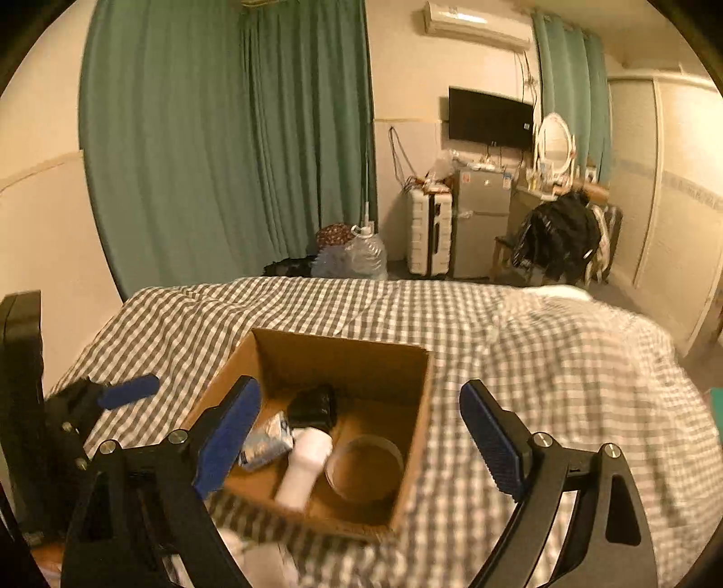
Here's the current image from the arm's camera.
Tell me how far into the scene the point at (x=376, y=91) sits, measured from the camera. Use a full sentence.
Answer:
The point at (x=376, y=91) lies at roughly 166cm from the camera.
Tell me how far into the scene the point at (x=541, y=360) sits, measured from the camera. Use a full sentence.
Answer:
The point at (x=541, y=360) lies at roughly 31cm from the camera.
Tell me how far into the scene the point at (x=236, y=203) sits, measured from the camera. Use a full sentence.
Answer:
The point at (x=236, y=203) lies at roughly 162cm from the camera.
